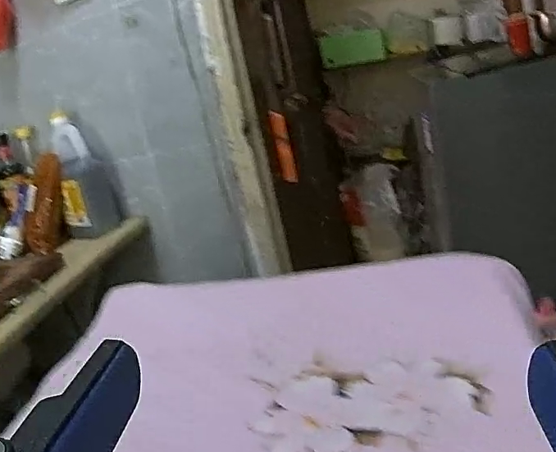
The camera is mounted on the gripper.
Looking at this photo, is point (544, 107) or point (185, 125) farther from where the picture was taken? point (544, 107)
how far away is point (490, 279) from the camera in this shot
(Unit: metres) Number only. 0.475
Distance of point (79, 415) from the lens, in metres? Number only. 0.086
